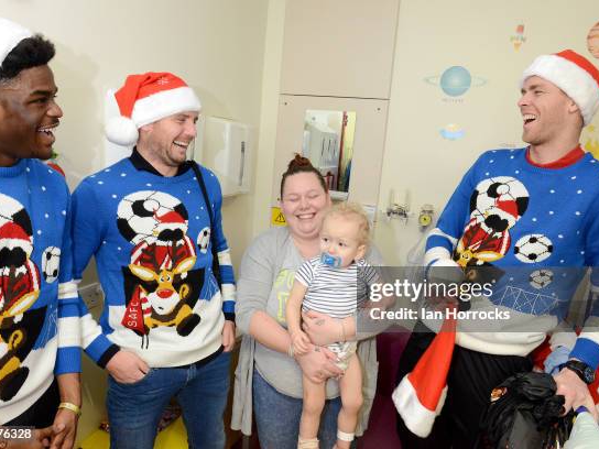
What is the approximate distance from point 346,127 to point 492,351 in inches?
69.4

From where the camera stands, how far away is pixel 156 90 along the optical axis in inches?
60.9

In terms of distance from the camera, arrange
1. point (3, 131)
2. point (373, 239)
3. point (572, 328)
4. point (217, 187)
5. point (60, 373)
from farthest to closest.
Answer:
point (373, 239) > point (217, 187) > point (572, 328) > point (60, 373) > point (3, 131)

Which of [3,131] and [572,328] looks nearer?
[3,131]

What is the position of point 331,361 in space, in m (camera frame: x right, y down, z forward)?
(0.12, 0.50, 1.54)

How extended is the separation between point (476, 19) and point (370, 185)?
1.14 m

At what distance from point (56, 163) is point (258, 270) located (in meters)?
0.88

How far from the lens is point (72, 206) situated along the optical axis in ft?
4.61

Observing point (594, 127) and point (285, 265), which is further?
point (594, 127)

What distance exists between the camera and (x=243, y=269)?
176 centimetres

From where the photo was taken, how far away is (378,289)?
1.66 meters

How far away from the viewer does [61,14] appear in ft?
5.04

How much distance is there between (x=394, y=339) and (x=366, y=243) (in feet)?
2.69

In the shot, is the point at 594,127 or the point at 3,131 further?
the point at 594,127

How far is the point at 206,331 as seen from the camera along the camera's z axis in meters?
1.60

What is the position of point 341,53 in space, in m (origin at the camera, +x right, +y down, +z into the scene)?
(0.28, -1.12, 2.76)

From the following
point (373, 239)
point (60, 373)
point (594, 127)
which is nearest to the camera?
point (60, 373)

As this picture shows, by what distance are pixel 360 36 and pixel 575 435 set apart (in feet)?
7.89

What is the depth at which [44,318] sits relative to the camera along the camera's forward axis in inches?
45.2

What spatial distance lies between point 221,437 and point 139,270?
2.77 ft

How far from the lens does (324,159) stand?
2.88 metres

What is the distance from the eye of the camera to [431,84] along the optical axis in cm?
258

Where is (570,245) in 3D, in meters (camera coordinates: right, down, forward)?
(0.91, 0.07, 1.42)
